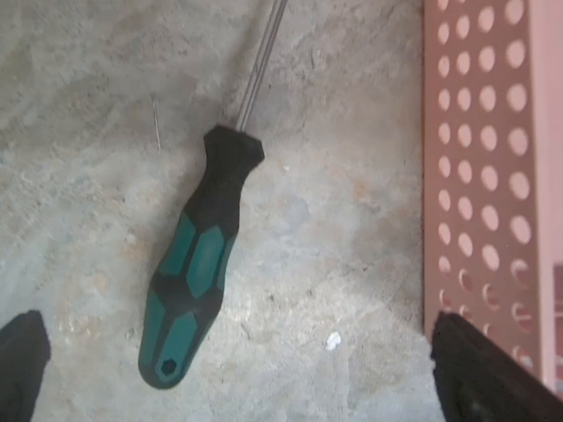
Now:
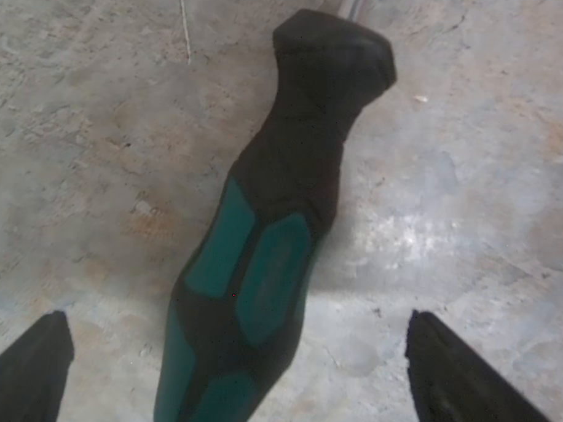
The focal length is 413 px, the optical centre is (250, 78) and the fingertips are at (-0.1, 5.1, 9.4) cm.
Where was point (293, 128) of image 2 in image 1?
[215, 184]
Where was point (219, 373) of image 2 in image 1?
[177, 316]
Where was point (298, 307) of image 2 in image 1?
[220, 279]
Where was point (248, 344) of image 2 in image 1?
[193, 298]
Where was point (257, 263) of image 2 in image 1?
[198, 254]
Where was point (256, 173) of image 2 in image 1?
[195, 206]
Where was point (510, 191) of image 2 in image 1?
[339, 219]
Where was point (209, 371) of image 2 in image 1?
[172, 315]
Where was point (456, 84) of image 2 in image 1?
[304, 160]
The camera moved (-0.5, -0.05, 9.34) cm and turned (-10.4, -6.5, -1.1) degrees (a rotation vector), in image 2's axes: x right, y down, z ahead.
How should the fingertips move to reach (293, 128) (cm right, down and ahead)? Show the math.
Same point in image 1: (215, 184)
Lens distortion: small
With the camera's turn undone = (215, 184) rotated by (10.4, 6.5, 1.1) degrees = (261, 106)
Shift in x = 261 - 293 = -32 px
Pixels from centre = 261 - 250 = 11 px
Depth = (focal length * move right - pixels from centre * move ahead) / shift = (413 * (-0.5) - 11 * 9.34) / (-32) = (-206.5 - 102.74) / (-32) = -309.24 / (-32) = 9.7 cm
Right of the camera = (x - centre x) * depth / focal length = (293 - 250) * 9.7 / 413 = 1.0 cm
Down from the camera = (y - centre y) * depth / focal length = (128 - 78) * 9.7 / 413 = 1.2 cm
From the fingertips = (right, down, depth) - fingertips = (1.0, 1.2, 9.7) - (-0.1, 5.1, 9.4) = (1.1, -3.9, 0.3) cm
Would closing now pinch that exact spot? no
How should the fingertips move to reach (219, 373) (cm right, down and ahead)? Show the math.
Same point in image 1: (177, 316)
Lens distortion: small
With the camera's turn undone = (177, 316) rotated by (10.4, 6.5, 1.1) degrees = (225, 221)
Shift in y = 221 - 373 = -152 px
Pixels from centre = 221 - 78 = 143 px
Depth = (focal length * move down - pixels from centre * move ahead) / shift = (413 * (-0.05) - 143 * 9.34) / (-152) = (-20.65 - 1335.62) / (-152) = -1356.27 / (-152) = 8.9 cm
Right of the camera ~ -0.7 cm
Down from the camera ~ 6.0 cm
From the fingertips = (right, down, depth) - fingertips = (-0.7, 6.0, 8.9) - (-0.1, 5.1, 9.4) = (-0.6, 0.9, -0.5) cm
Would closing now pinch that exact spot? yes
